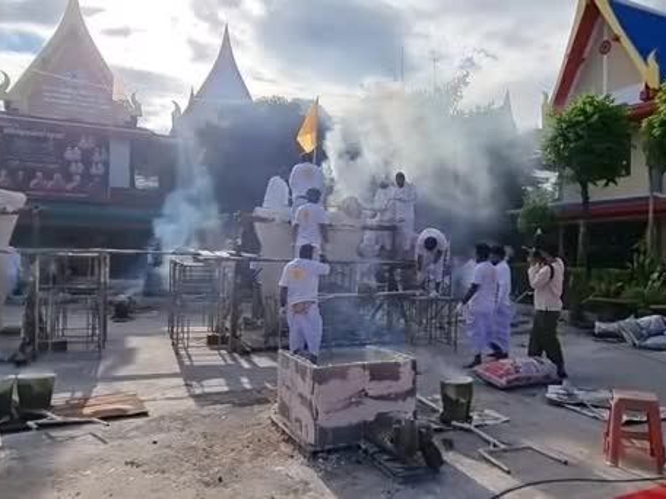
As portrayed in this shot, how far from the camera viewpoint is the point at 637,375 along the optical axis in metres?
7.78

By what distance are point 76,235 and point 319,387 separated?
54.8ft

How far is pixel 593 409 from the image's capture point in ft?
19.7

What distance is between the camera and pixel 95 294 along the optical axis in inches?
392

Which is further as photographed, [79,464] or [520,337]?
[520,337]

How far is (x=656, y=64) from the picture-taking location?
15093 mm

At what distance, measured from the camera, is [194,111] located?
2310 centimetres

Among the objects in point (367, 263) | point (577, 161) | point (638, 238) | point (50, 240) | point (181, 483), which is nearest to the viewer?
point (181, 483)

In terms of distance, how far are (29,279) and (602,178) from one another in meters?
11.4

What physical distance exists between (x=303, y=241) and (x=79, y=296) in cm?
457

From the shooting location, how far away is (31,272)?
857cm

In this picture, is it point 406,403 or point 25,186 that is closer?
point 406,403

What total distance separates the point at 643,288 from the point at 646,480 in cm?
907

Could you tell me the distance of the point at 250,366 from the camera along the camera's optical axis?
8.39 m

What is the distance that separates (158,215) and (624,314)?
13782 mm

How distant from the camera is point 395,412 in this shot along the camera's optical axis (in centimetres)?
476

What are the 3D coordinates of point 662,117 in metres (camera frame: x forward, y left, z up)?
(11.82, -6.26, 2.51)

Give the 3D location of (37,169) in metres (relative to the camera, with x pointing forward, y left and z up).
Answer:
(18.36, 8.38, 2.26)

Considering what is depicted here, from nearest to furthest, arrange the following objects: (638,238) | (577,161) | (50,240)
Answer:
(577,161) < (638,238) < (50,240)

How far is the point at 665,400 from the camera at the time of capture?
6.51m

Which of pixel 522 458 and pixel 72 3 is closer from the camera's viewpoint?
pixel 522 458

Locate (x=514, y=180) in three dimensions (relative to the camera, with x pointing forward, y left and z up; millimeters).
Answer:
(20067, -5814, 2216)

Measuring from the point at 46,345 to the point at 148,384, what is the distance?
2907mm
